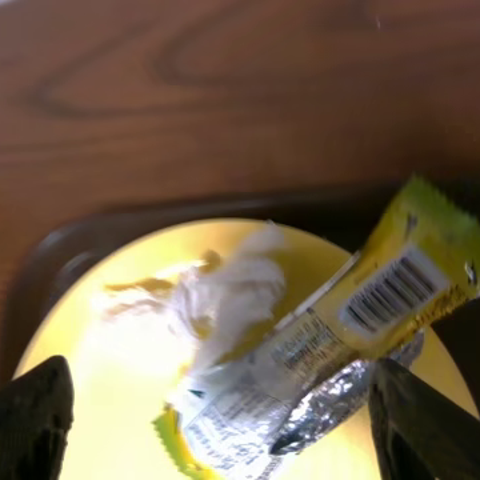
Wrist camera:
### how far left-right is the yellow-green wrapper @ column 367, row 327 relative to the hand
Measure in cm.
right 4.8 centimeters

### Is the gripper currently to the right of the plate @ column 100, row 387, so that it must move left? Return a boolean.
true

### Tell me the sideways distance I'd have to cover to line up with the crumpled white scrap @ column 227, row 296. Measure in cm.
right 0.4 centimeters

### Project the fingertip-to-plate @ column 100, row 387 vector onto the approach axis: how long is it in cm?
approx. 7.6 centimeters

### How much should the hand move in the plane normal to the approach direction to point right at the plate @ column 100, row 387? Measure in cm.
left 5.2 centimeters / down 7.0 centimeters

